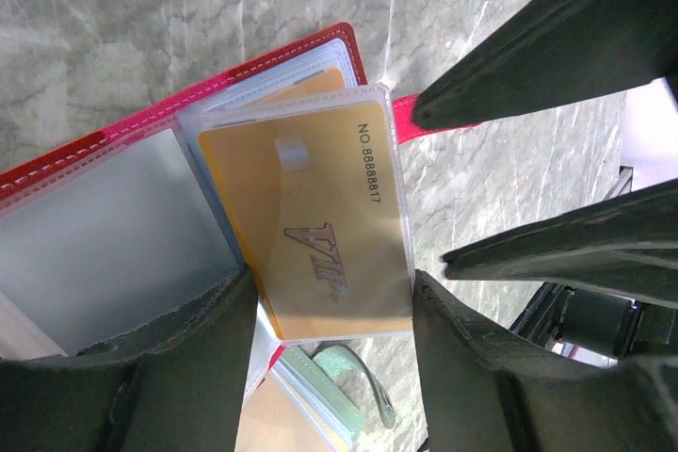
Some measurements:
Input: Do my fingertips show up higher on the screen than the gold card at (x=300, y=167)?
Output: no
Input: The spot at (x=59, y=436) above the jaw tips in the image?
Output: no
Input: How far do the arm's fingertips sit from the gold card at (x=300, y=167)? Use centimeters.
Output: 4.7 centimeters
